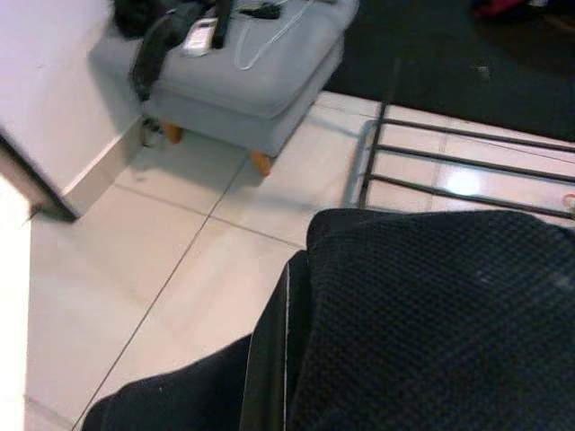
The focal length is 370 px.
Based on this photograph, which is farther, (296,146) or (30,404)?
(296,146)

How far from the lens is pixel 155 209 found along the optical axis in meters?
1.100

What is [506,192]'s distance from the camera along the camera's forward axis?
1.046 m

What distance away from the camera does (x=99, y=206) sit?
111.1cm

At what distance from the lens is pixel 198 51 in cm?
87.0

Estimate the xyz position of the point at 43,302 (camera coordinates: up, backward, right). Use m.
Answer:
(-0.221, -0.926, -0.631)

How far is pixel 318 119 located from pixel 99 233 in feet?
2.588

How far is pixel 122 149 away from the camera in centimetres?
116.0

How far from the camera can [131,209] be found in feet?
3.617

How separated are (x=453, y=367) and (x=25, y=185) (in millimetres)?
1191

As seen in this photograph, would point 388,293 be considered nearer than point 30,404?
Yes

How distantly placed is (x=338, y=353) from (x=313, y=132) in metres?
1.220

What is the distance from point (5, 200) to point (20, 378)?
49.7 centimetres

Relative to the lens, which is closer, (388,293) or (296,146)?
(388,293)

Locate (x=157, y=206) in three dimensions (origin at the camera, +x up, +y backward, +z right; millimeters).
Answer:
(28, -1106, -404)

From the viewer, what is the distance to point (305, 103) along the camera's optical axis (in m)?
1.028

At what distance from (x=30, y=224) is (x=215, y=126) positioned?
0.632 metres

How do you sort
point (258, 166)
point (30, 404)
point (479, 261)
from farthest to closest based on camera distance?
point (258, 166) > point (30, 404) > point (479, 261)

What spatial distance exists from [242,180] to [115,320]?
0.527 metres

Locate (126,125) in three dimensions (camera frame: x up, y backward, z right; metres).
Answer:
(0.281, -1.141, -0.516)

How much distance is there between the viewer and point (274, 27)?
3.036 ft

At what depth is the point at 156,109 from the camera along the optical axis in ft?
3.356

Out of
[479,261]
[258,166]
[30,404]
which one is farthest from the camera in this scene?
[258,166]
